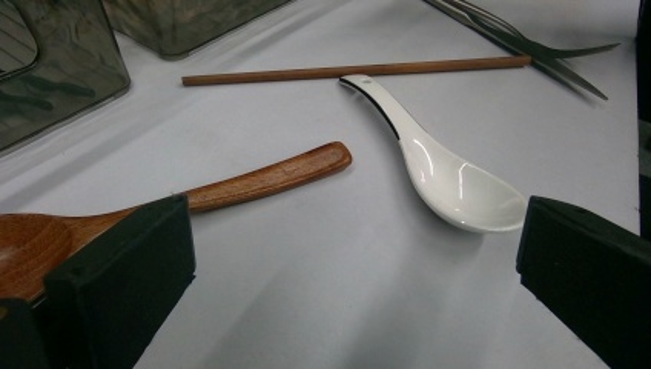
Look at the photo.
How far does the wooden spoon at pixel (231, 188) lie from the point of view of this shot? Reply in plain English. The camera is separated from the wooden spoon at pixel (231, 188) by 14.3 cm.
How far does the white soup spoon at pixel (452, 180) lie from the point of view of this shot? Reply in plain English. The camera is separated from the white soup spoon at pixel (452, 180) by 15.5 cm.
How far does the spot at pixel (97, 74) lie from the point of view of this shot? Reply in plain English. The camera is separated from the spot at pixel (97, 74) by 16.4 cm.
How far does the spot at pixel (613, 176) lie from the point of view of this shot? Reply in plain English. The camera is separated from the spot at pixel (613, 176) by 18.8 cm.
